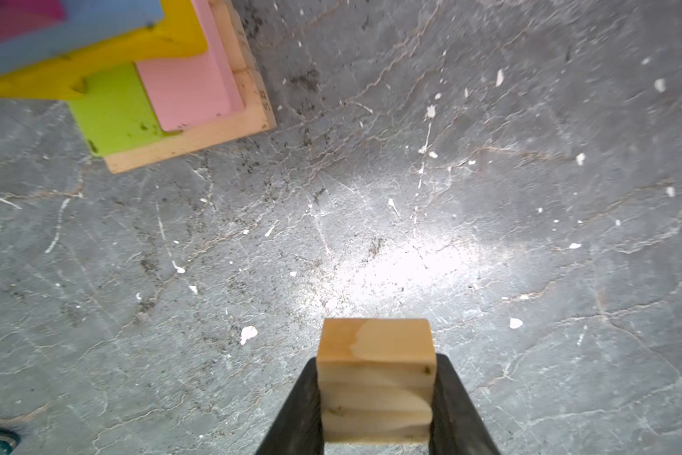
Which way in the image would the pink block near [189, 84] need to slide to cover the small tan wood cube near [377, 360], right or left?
right
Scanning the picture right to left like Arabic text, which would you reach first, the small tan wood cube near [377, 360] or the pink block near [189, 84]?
the small tan wood cube
